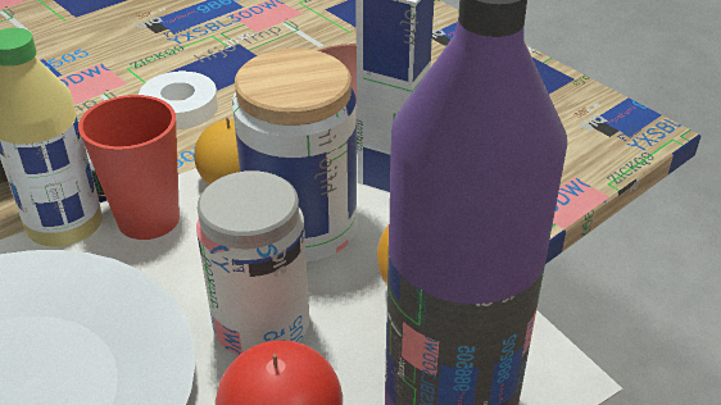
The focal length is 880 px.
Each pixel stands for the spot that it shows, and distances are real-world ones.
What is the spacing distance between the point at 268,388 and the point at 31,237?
0.299 m

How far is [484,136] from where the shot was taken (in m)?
0.400

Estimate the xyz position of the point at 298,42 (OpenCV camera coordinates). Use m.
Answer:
(-0.067, -0.173, 0.964)

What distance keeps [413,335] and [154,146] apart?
0.274m

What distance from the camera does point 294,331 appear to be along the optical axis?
0.620 m

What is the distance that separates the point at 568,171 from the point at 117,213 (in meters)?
0.391

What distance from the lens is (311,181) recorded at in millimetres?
642

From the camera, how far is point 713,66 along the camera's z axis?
7.454 ft

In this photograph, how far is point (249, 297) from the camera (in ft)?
1.907

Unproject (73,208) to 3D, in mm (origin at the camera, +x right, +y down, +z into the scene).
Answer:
(-222, 5, 700)

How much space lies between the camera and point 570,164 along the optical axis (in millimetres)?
800

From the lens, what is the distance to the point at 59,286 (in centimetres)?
66.7

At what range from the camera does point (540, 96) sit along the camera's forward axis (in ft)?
1.342

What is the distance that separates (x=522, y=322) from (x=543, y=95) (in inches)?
5.36
